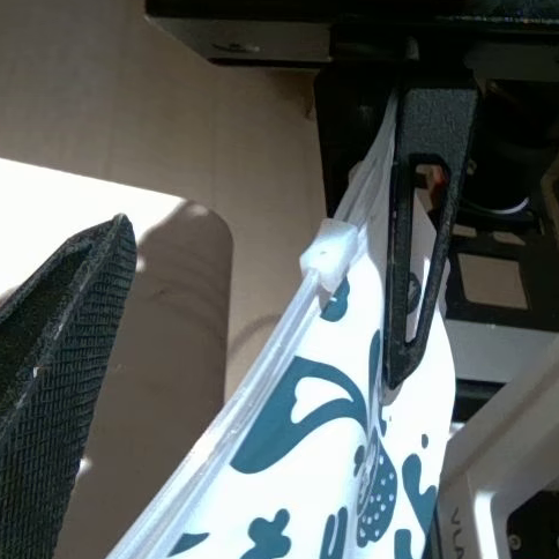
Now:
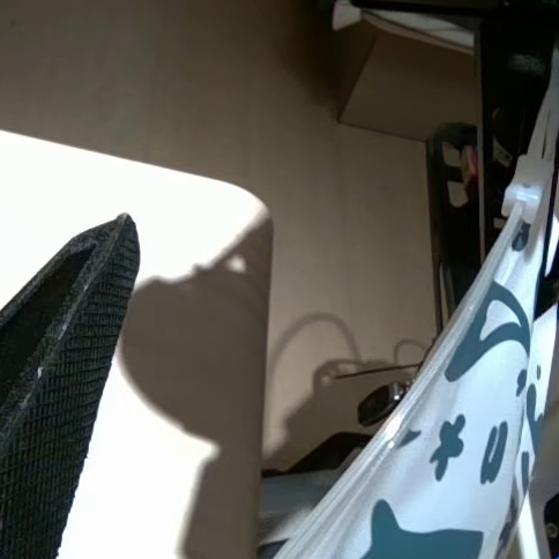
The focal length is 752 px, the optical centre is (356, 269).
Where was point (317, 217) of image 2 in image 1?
[285, 215]
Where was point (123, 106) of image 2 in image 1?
[87, 103]
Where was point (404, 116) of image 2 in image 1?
hidden
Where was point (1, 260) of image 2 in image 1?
out of view
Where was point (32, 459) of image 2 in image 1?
on the gripper
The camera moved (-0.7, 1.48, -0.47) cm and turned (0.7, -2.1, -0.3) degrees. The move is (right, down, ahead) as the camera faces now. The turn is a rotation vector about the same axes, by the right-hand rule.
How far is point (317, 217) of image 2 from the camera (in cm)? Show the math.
Same point in image 1: (285, 215)
Lens distortion: small
With the camera's turn undone = (285, 215) rotated by (-0.7, 2.1, 0.3) degrees = (313, 224)
Shift in y = 224 - 217 = 7 px, too small to triangulate
Estimated depth ~ 159.1 cm
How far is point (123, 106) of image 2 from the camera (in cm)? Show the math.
Same point in image 1: (87, 103)
Lens distortion: small
With the camera's turn undone = (87, 103) rotated by (-0.7, 2.1, 0.3) degrees = (119, 113)
Shift in y = 113 - 106 = 7 px, too small to triangulate
Estimated depth ~ 157.6 cm
